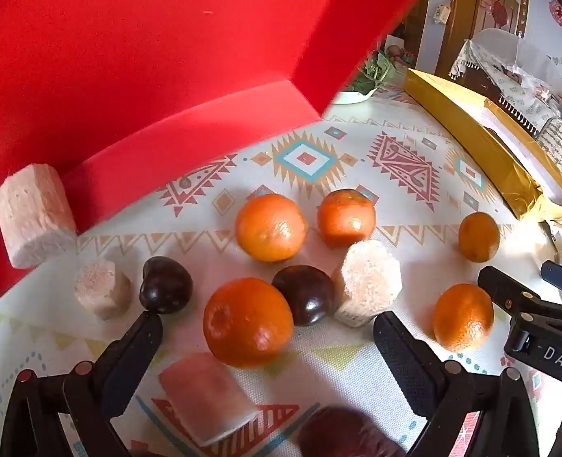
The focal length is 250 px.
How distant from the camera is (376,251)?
109 mm

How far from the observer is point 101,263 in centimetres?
10.5

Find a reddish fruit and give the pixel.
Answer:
[347,450]

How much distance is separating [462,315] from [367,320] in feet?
0.155

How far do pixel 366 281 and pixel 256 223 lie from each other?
58mm

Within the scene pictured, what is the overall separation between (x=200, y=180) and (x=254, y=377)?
0.136m

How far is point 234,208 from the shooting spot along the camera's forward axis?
0.156 m

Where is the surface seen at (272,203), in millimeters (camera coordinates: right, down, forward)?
(-4, -12, 124)

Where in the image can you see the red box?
[127,68]

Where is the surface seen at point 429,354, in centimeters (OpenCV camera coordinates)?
(5.2, 4.3, 6.8)

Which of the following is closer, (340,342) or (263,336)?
(263,336)

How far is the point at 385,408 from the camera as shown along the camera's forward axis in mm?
85

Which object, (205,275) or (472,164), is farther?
(472,164)

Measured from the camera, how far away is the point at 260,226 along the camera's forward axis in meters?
0.120

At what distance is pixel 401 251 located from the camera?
14.0 centimetres

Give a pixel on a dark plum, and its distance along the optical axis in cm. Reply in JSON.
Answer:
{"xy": [304, 294], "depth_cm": 9.8}

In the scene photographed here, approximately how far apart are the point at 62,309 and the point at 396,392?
0.190 m

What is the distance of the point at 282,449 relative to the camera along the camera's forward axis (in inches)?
2.91

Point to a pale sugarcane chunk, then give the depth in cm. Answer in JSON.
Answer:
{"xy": [367, 281], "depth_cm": 10.1}

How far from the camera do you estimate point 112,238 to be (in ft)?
0.450

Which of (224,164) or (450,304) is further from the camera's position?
(224,164)
